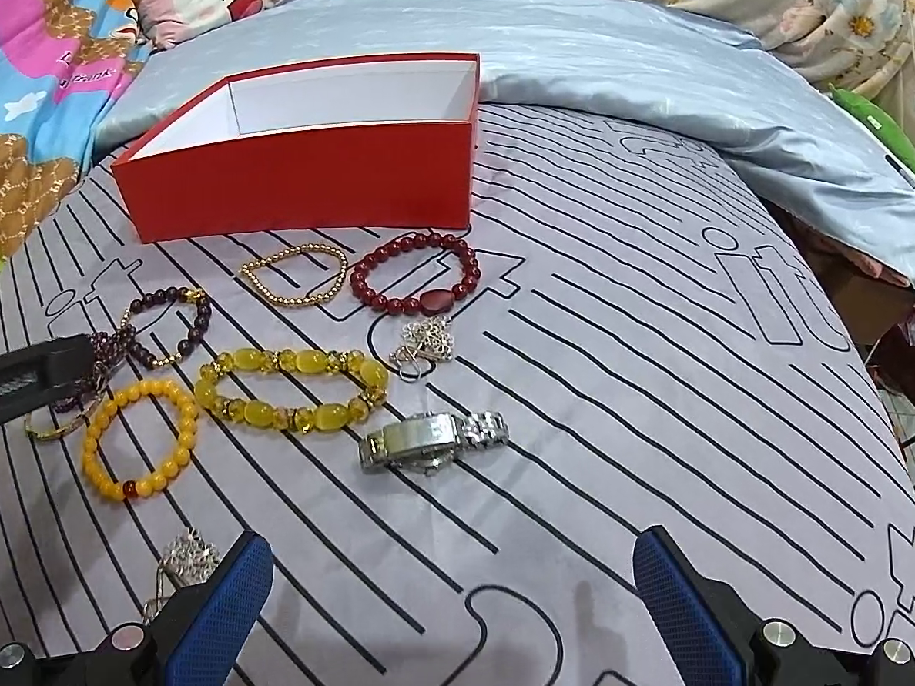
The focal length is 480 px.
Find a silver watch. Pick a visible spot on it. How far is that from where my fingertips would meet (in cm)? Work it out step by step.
Where the fingertips would meet: pixel (457, 539), depth ≈ 12.9 cm
Silver watch: pixel (427, 443), depth ≈ 16.6 cm
Forward = object depth - fingertip depth = 16.6 - 12.9 = 3.7 cm
Right of the fingertips ≈ -1.0 cm
Down from the fingertips ≈ -2.4 cm
Total distance = sqrt(forward^2 + right^2 + down^2) = sqrt(3.7^2 + (-1.0)^2 + (-2.4)^2) = 4.5 cm
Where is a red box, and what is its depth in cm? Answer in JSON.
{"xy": [350, 142], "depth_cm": 21.6}
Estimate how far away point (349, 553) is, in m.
0.157
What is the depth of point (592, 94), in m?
0.365
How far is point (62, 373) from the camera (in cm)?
13.8
